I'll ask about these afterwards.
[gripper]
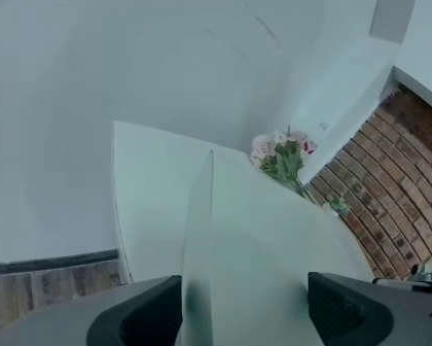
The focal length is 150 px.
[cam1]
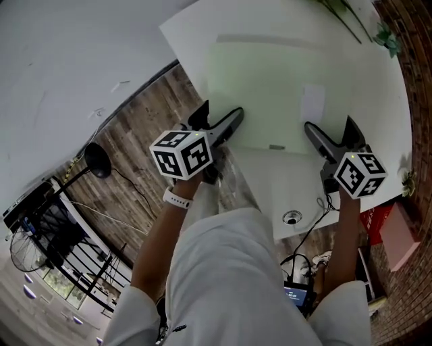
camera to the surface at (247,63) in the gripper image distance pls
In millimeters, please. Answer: 380 mm
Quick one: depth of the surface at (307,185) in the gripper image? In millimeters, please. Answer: 744 mm
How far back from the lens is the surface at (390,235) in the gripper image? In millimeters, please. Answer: 380 mm
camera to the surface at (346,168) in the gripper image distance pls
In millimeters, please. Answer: 595 mm
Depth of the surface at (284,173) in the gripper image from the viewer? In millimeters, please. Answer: 404 mm
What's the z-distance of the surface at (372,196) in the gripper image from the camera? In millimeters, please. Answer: 478 mm
